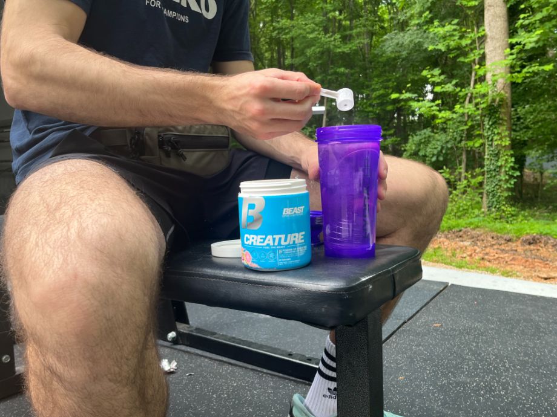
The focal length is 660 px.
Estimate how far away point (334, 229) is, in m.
0.87
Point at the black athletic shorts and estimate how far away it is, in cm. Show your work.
Location: (180, 188)
Edges: (40, 163), (287, 177)
Size in pixels = √((287 − 40)² + (177 − 163)²) = 247 px
Actual size ≈ 39.9 cm
Depth = focal length × actual size ÷ size in pixels = 660 × 39.9 ÷ 247 = 106.6 cm
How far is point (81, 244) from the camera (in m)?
0.74
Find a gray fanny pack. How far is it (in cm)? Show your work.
Location: (172, 146)
Edges: (91, 136), (227, 151)
Size in pixels = √((227 − 91)² + (151 − 136)²) = 137 px
Actual size ≈ 22.3 cm
Depth = focal length × actual size ÷ size in pixels = 660 × 22.3 ÷ 137 = 107.4 cm
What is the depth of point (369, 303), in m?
0.77
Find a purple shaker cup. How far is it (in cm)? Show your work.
Location: (349, 188)
Edges: (348, 126), (349, 256)
Size in pixels = √((349 − 348)² + (256 − 126)²) = 130 px
Actual size ≈ 16.7 cm
Depth = focal length × actual size ÷ size in pixels = 660 × 16.7 ÷ 130 = 84.8 cm
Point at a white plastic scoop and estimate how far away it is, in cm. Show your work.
Location: (340, 98)
Edges: (321, 89), (353, 103)
Size in pixels = √((353 − 321)² + (103 − 89)²) = 35 px
Actual size ≈ 4.7 cm
Depth = focal length × actual size ÷ size in pixels = 660 × 4.7 ÷ 35 = 88.6 cm
